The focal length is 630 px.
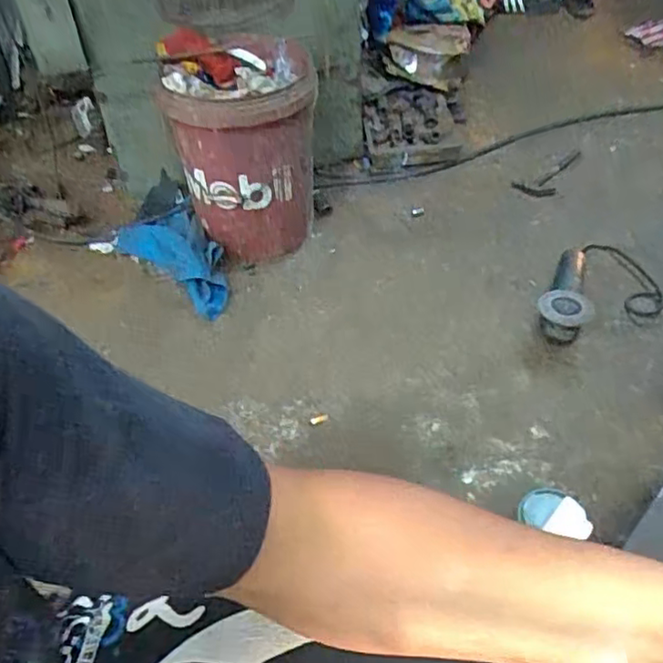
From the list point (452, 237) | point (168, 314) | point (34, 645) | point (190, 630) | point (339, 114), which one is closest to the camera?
point (34, 645)

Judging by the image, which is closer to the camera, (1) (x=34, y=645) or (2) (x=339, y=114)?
(1) (x=34, y=645)

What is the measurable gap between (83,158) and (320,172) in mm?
602

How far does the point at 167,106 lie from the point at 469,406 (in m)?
0.760

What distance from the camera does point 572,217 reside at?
1.511 meters

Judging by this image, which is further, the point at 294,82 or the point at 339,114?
the point at 339,114

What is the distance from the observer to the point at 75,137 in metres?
1.582

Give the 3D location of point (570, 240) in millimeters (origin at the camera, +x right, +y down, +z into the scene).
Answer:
(561, -213, 1474)

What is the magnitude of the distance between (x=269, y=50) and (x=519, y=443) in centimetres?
85.9

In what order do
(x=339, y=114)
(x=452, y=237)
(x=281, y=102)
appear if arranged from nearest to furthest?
(x=281, y=102) → (x=452, y=237) → (x=339, y=114)

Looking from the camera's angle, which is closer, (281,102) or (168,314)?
(281,102)

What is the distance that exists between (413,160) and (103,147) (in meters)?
0.778

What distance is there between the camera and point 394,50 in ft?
5.595

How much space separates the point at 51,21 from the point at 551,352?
1089 millimetres

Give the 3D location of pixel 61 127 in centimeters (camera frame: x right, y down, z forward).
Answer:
(-68.1, -51.6, 158.3)

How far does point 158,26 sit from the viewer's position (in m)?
1.175

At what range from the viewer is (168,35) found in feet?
3.851

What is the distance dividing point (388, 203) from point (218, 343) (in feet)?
1.942

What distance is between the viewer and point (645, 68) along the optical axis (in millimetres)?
2155

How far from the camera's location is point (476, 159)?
5.359 feet

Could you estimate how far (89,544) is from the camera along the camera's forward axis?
0.257 metres

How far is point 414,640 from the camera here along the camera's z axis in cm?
31.3

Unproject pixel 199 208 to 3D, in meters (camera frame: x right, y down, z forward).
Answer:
(-0.268, -0.251, 1.277)
